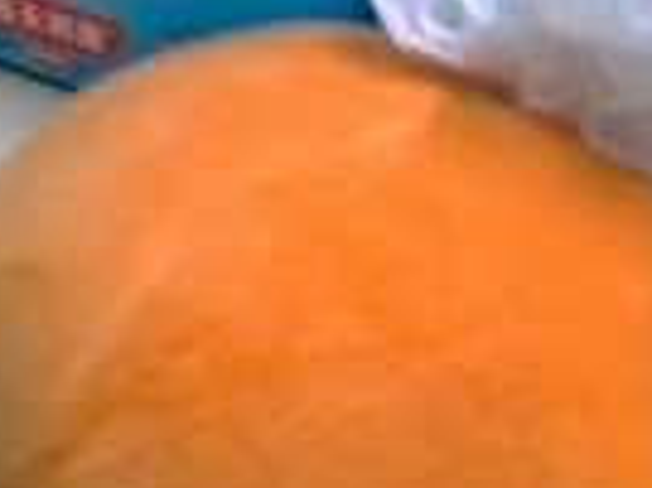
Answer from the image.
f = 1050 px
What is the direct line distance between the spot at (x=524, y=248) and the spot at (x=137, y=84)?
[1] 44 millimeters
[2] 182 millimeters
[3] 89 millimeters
1
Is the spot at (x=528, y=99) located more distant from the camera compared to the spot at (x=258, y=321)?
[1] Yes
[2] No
1
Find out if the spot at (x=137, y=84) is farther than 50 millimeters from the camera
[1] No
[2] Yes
2
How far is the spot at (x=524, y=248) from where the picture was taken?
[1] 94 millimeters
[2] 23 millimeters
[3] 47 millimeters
1
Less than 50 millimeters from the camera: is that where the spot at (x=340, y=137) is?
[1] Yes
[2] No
2
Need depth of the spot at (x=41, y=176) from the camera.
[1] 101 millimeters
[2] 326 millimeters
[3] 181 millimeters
1
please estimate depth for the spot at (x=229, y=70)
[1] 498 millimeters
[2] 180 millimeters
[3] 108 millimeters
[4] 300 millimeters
3
